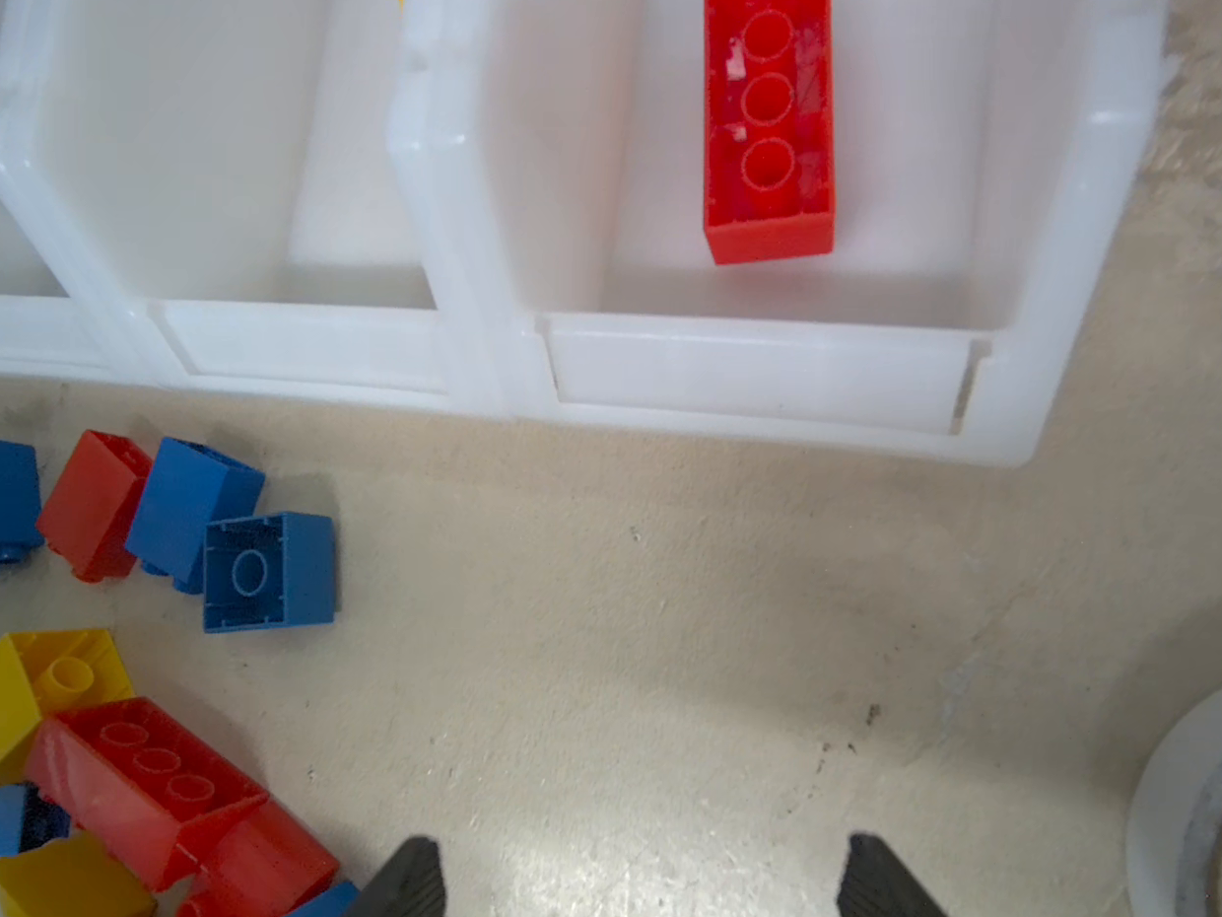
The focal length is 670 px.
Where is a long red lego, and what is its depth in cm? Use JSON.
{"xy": [768, 10], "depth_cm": 16.8}
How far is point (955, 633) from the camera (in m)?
0.167
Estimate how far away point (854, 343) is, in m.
0.136
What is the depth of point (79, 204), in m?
0.172
